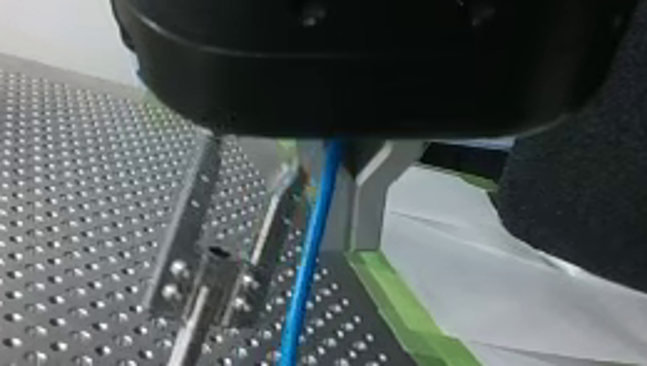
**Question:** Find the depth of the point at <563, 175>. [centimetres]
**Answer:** Approximately 84.3cm

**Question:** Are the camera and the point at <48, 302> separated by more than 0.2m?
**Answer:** Yes

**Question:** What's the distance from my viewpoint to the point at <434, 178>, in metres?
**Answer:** Approximately 0.918m

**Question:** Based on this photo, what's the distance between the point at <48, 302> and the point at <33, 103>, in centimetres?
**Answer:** Approximately 32.3cm

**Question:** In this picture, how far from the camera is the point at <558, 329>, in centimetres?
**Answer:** Approximately 58.2cm

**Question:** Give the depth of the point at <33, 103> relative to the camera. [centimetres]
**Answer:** Approximately 64.4cm

